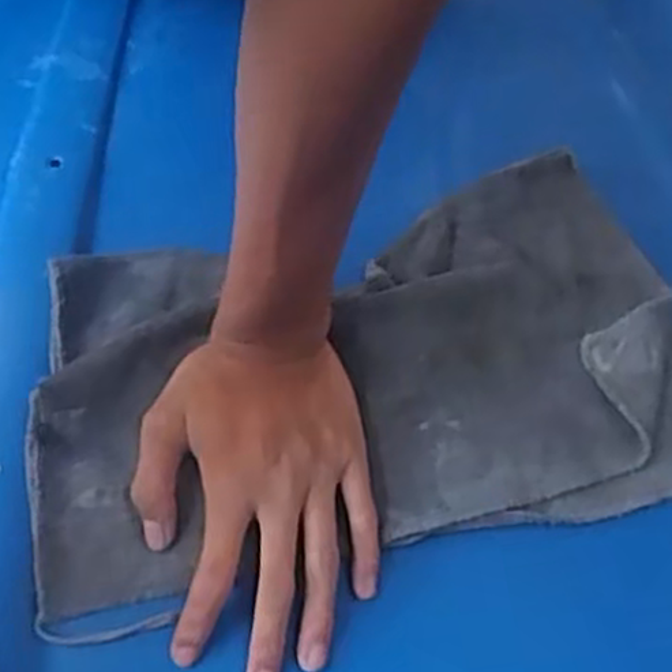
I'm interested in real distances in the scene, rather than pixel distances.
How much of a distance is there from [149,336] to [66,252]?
7.8cm

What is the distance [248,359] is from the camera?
469mm

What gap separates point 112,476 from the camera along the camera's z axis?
1.606ft

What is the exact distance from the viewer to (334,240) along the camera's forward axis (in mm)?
435

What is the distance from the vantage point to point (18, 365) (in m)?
0.516

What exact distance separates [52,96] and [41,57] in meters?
0.036

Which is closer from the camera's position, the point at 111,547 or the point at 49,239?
the point at 111,547

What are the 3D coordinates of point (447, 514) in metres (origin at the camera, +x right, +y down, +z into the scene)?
(0.054, 0.087, 0.484)

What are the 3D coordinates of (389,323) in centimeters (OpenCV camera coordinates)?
(2.7, -0.7, 50.9)

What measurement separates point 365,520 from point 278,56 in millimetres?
227

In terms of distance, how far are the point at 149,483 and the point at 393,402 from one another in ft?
0.421

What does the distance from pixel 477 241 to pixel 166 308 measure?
176 millimetres

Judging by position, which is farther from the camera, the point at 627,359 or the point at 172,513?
the point at 627,359

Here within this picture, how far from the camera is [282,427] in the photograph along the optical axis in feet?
1.529

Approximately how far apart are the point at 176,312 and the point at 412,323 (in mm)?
126

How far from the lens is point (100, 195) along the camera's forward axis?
56.4 cm

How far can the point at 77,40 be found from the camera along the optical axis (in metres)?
0.616

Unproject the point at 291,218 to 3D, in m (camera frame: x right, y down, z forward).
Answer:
(-0.019, -0.049, 0.407)

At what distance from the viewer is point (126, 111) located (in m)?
0.600

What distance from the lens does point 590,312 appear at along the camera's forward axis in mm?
549

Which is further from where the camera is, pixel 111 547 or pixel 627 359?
pixel 627 359
